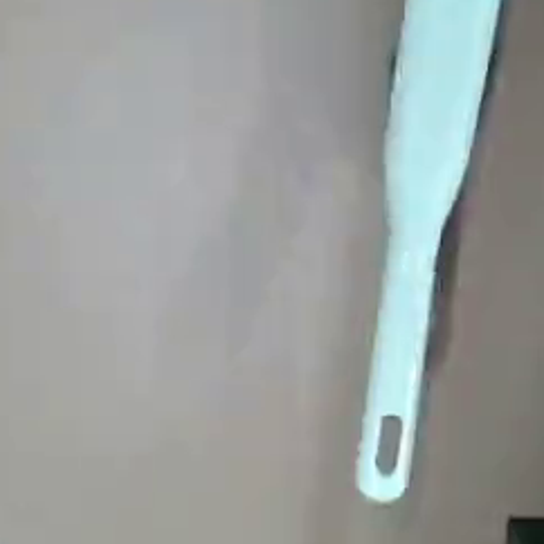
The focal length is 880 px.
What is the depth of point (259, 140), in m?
0.44
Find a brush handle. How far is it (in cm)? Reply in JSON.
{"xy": [403, 320], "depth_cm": 40.9}
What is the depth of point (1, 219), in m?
0.47
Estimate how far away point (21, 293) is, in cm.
48.0
